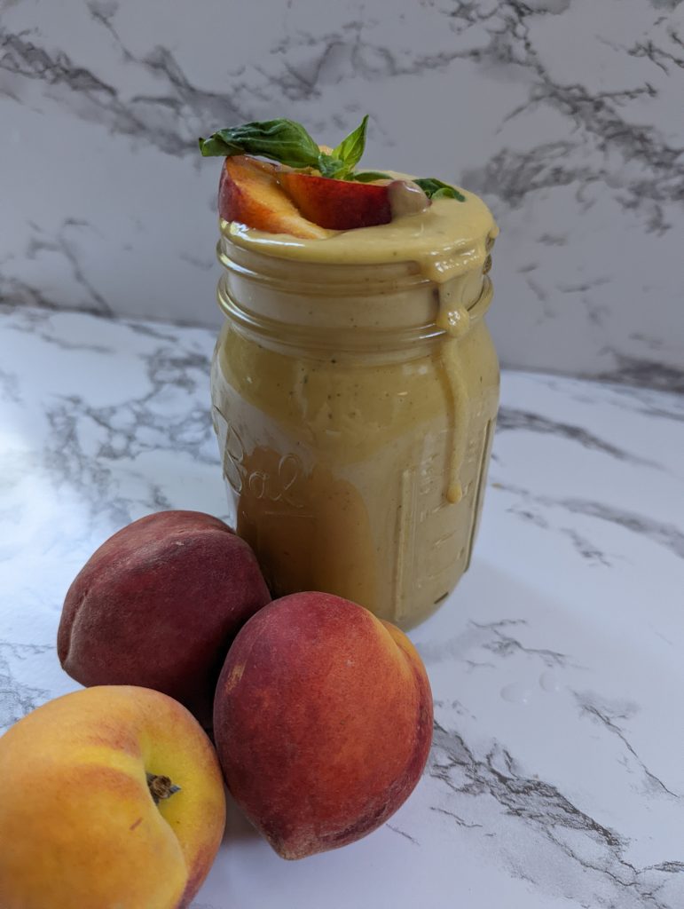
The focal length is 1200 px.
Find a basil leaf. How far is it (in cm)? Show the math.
Position in the image: (265, 143)
Edge pixels: (200, 139), (317, 146)
Apparent span = √((317 - 200)² + (146 - 139)²) = 117 px
Actual span ≈ 3.2 cm
Depth = focal length · actual span / apparent span = 1200 · 3.2 / 117 = 32.8 cm
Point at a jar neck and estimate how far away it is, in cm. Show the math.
Position in the image: (345, 302)
Edge pixels: (220, 294), (484, 310)
Apparent span = √((484 - 220)² + (310 - 294)²) = 264 px
Actual span ≈ 7.0 cm
Depth = focal length · actual span / apparent span = 1200 · 7.0 / 264 = 31.8 cm
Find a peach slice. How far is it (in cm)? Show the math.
Position in the image: (337, 200)
Edge pixels: (280, 185), (390, 213)
Apparent span = √((390 - 280)² + (213 - 185)²) = 114 px
Actual span ≈ 3.0 cm
Depth = focal length · actual span / apparent span = 1200 · 3.0 / 114 = 31.6 cm
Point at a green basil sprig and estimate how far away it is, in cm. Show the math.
Position in the image: (308, 153)
Edge pixels: (199, 140), (464, 196)
Apparent span = √((464 - 199)² + (196 - 140)²) = 271 px
Actual span ≈ 7.4 cm
Depth = focal length · actual span / apparent span = 1200 · 7.4 / 271 = 32.8 cm
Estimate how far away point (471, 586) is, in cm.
40.4
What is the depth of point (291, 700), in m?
0.299
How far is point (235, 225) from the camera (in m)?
0.321
